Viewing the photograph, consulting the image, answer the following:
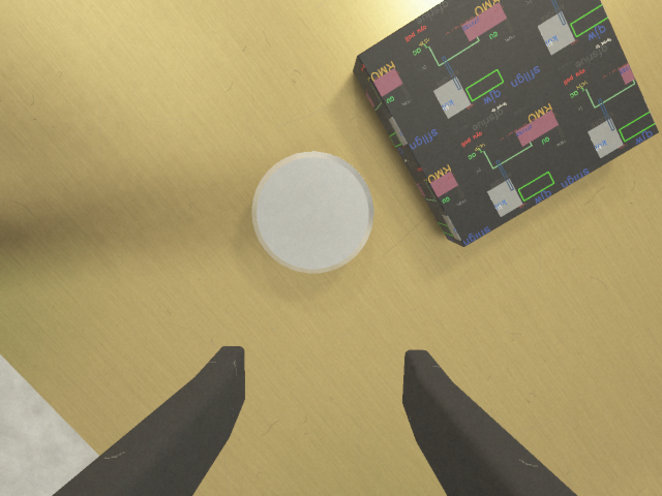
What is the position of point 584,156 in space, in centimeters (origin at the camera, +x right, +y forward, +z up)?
(17.1, 26.8, 6.2)

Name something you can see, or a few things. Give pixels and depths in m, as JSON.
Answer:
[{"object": "can", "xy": [312, 212], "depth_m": 0.273}, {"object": "box", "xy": [503, 104], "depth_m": 0.261}]

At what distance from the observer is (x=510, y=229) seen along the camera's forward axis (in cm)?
31.4

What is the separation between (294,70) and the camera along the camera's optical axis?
29.0cm

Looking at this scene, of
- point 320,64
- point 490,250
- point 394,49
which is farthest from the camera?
point 490,250

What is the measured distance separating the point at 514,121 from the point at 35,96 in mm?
338

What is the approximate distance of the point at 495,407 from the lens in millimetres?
339

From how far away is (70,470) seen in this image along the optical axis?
3.366 ft

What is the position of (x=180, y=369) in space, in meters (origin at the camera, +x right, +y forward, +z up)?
(-0.124, 0.327, -0.100)

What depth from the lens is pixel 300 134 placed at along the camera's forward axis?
0.977ft

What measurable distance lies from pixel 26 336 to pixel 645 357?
1.674ft

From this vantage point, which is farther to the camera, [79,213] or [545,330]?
[545,330]

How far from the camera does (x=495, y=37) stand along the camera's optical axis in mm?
254

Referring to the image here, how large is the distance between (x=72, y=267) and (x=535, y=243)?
36.4cm

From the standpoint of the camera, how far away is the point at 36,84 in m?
0.288

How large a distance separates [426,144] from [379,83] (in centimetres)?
5.0

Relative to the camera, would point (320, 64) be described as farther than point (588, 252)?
No

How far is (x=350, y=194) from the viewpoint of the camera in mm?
271
